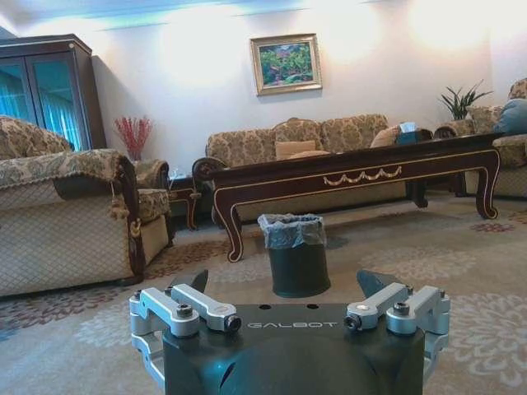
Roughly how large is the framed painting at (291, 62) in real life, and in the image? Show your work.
Real size ≈ 78.0 cm
Edge pixels: (254, 67), (318, 60)
Size in pixels = √((318 − 254)² + (67 − 60)²) = 64 px
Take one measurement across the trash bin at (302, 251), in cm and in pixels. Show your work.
Real size ≈ 20.4 cm
Edge pixels: (270, 258), (324, 247)
Size in pixels = √((324 − 270)² + (258 − 247)²) = 55 px
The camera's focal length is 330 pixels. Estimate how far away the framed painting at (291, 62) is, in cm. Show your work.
Depth = focal length × real size / size in pixels = 330 × 78.0 / 64 = 402.2 cm
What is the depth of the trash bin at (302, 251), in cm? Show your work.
Depth = focal length × real size / size in pixels = 330 × 20.4 / 55 = 122.4 cm
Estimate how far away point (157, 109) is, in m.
3.752
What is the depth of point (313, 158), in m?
1.738
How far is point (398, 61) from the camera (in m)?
3.961
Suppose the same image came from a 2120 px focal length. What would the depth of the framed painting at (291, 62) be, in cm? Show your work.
Depth = focal length × real size / size in pixels = 2120 × 78.0 / 64 = 2583.8 cm
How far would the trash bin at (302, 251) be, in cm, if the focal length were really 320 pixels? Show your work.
Depth = focal length × real size / size in pixels = 320 × 20.4 / 55 = 118.7 cm
